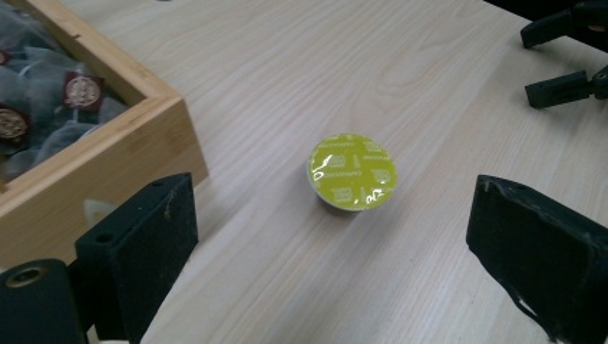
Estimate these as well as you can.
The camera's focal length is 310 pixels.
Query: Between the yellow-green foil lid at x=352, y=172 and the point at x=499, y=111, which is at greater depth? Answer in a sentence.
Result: Comparing the point at x=499, y=111 and the yellow-green foil lid at x=352, y=172, the more distant object is the point at x=499, y=111.
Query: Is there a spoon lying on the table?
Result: No, there is no spoon in view.
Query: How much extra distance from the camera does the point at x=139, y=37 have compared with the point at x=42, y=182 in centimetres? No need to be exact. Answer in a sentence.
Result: The front-to-back separation from the point at x=42, y=182 back to the point at x=139, y=37 is 17cm.
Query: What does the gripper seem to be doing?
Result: It seems to be getting ready to pick up the small round pod from the table.
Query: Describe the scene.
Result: A small round container with a shiny green foil top sits on a light wood-grain table, between two black gripper fingers. To the left is a wooden box holding sachets that look like tea bags with dark red tags. More black parts are visible at the upper right.
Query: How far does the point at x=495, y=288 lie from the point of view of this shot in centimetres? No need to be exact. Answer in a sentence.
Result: The range from the camera to the point at x=495, y=288 is 19cm.
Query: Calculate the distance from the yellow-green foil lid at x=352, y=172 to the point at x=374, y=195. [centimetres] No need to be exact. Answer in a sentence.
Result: Measured in 3D, the distance from the yellow-green foil lid at x=352, y=172 to the point at x=374, y=195 is 2cm.
